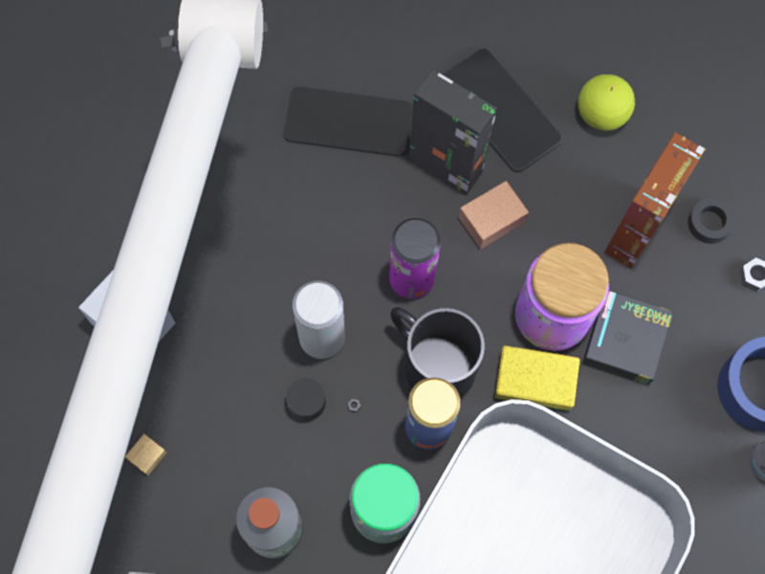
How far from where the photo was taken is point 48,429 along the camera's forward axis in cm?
137.1

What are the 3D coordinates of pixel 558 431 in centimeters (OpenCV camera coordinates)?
(19.6, 16.1, 134.4)

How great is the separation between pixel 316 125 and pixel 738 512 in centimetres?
66.8

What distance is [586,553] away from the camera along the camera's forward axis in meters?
1.331

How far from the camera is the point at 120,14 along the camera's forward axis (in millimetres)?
1535

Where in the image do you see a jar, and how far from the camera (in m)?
(384, 503), 1.241 m

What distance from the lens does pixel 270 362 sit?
55.01 inches

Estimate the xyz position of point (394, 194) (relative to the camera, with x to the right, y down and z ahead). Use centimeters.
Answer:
(1.4, -11.1, 146.3)

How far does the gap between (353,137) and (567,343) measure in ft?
1.189

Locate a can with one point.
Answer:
(431, 412)

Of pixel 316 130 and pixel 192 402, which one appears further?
pixel 316 130

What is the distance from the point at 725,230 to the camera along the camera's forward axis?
1.433 m

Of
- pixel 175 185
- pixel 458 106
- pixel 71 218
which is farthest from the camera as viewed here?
pixel 71 218

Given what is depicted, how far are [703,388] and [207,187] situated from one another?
24.80 inches

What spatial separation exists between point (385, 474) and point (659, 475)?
11.44 inches

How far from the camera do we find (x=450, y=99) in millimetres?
1307

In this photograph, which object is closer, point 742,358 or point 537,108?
point 742,358

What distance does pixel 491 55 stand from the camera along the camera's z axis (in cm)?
151.3

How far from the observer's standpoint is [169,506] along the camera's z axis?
1.345m
